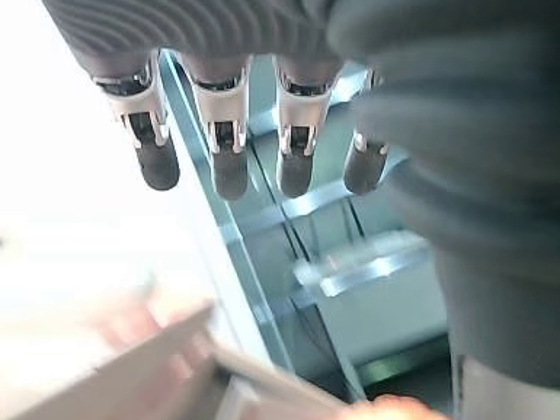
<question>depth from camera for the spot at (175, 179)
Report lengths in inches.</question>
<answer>6.9 inches.</answer>
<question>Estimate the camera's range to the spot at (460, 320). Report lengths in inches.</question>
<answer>3.0 inches.</answer>
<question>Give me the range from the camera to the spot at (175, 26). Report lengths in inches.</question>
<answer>3.6 inches.</answer>
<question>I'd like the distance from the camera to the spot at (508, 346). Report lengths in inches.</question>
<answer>2.9 inches.</answer>
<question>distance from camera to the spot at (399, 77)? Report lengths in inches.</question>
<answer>2.8 inches.</answer>
